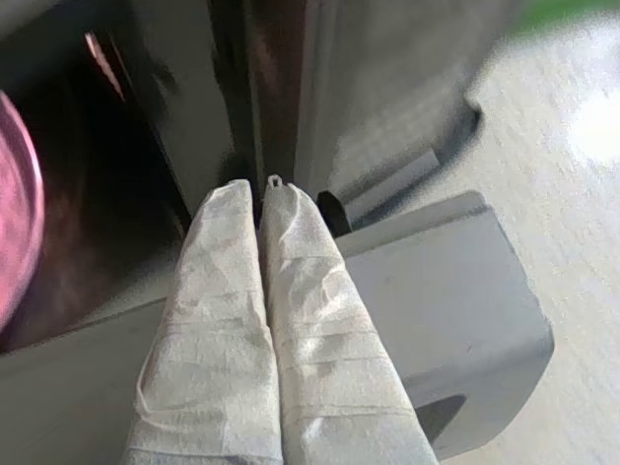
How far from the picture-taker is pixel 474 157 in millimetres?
431

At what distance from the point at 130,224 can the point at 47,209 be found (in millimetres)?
50

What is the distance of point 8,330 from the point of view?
13.39 inches

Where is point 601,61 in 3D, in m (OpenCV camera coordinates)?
(0.185, -0.111, 0.454)

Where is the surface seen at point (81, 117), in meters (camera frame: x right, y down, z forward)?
(-0.137, -0.069, 0.363)

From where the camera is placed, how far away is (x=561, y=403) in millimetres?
398

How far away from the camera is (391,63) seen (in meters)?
0.22

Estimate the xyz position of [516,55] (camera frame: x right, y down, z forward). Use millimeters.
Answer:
(132, -116, 450)

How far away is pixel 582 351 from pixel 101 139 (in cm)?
31.1

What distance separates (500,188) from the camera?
1.400 ft

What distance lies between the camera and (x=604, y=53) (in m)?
0.46

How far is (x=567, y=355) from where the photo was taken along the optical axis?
1.327 feet

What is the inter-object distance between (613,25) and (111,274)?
365 millimetres

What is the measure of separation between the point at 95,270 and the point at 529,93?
300mm

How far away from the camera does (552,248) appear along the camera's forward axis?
0.42m

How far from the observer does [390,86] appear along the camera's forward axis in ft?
0.79

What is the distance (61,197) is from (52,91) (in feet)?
0.22

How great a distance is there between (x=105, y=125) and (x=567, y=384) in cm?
31.0
